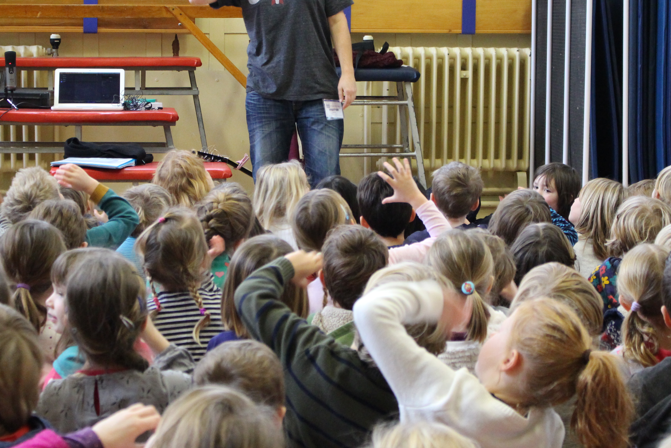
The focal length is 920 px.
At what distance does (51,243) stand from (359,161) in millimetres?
3693

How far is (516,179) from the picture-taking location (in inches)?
222

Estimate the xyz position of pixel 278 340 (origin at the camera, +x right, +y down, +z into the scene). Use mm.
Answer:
(-89, 179, 1435)

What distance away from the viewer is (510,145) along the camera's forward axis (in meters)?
5.57

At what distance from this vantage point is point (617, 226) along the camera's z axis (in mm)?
2519

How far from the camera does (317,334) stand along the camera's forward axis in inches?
56.9

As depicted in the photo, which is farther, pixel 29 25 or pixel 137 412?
pixel 29 25

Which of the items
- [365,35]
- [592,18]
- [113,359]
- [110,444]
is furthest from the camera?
[365,35]

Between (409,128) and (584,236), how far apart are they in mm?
2630

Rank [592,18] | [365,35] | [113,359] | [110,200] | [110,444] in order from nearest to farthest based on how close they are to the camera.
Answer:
1. [110,444]
2. [113,359]
3. [110,200]
4. [592,18]
5. [365,35]

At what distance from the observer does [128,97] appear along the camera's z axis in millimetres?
4837

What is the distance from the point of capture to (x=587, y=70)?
442 cm

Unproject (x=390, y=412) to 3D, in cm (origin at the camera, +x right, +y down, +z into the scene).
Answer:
(8, 28, 141)

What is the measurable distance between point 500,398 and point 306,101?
250 cm

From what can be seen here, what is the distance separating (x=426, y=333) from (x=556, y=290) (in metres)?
0.41

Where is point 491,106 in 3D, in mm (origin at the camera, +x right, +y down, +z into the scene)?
(905, -683, 5362)

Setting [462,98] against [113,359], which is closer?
[113,359]

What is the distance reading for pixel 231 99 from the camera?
5.34 meters

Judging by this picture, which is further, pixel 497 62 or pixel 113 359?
pixel 497 62

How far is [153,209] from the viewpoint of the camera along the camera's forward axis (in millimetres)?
2687

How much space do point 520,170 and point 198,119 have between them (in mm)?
1969

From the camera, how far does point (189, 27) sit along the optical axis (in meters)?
4.68

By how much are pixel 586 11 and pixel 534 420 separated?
11.6ft
